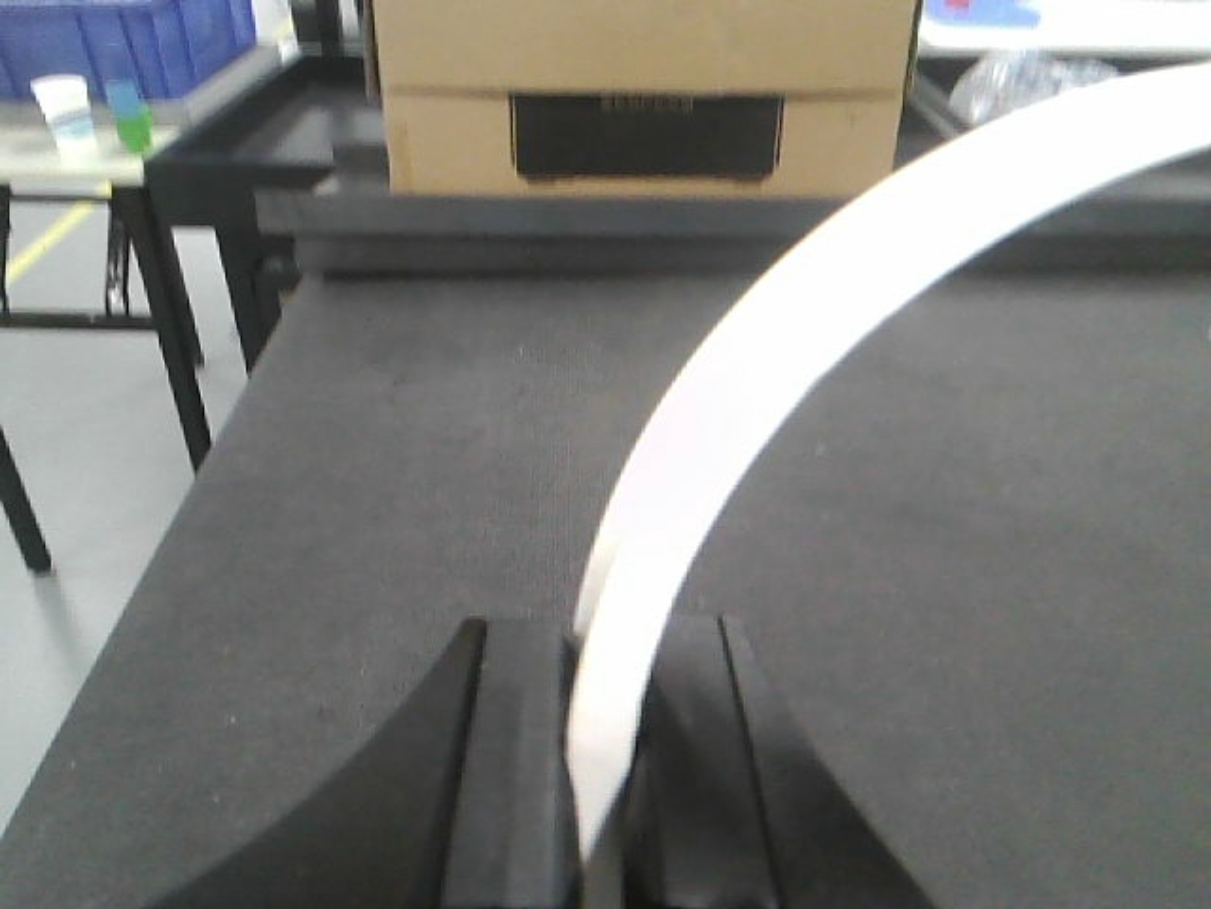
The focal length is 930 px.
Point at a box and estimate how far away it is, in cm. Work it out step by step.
Location: (511, 95)
Opposite edges: (383, 98), (901, 98)
Span in pixels = 901 - 383 = 518 px
Physical span ≈ 46.4 cm
Distance from the camera = focal length × physical span / span in pixels = 930 × 46.4 / 518 = 83.3 cm
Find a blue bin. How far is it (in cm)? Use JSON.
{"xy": [165, 46], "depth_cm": 136.7}
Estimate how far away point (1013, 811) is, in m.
0.432
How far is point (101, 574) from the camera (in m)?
1.657
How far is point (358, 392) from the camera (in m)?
0.734
